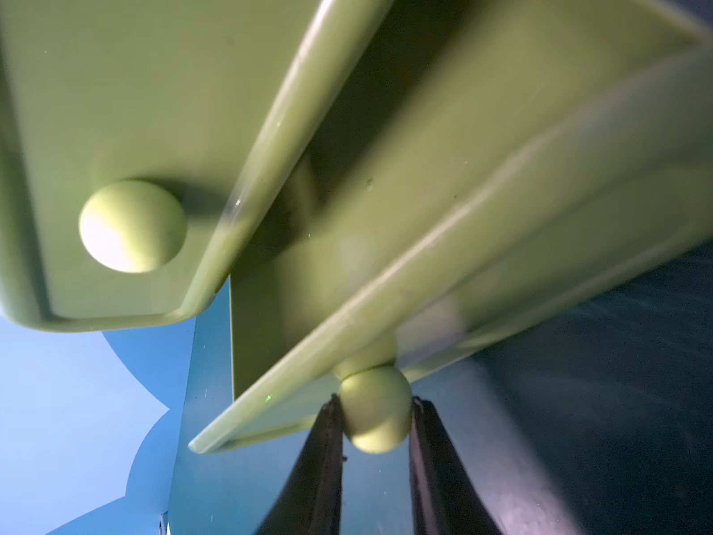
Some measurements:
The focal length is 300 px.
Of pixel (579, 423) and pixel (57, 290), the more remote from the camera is pixel (57, 290).
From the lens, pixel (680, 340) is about seven centimetres away.
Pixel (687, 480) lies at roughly seven centimetres from the camera.
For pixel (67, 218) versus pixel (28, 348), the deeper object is pixel (28, 348).
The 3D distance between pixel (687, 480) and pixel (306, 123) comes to twelve centimetres.
